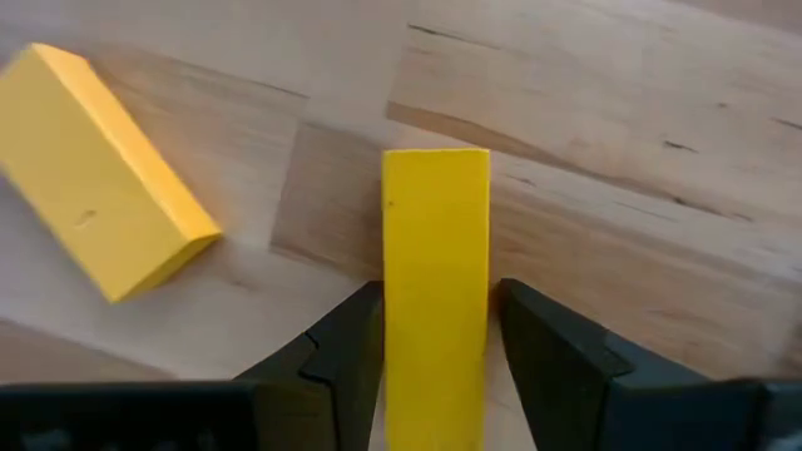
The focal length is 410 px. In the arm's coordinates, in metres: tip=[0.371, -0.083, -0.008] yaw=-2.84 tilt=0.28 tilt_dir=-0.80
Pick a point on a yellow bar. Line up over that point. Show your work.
Yellow bar: at (436, 288)
Where the gripper would land: (447, 295)
Error right in the picture ≈ -0.002 m
Error up in the picture ≈ 0.006 m
Picture right, in the arm's axes = (cos(yaw), sin(yaw)) = (cos(-2.84), sin(-2.84)) = (-0.955, -0.297)
Picture up, in the arm's axes = (-sin(yaw), cos(yaw)) = (0.297, -0.955)
Move = error right · picture right + error up · picture up = -0.002 · (-0.955, -0.297) + 0.006 · (0.297, -0.955) = (0.004, -0.005) m
Target = tip + move = (0.371, -0.083) + (0.004, -0.005) = (0.375, -0.088) m
Length of the move = √(0.004² + (-0.005)²) = 0.006 m
Lined up to begin with (within 0.02 m)? 0.006 < 0.02, so yes
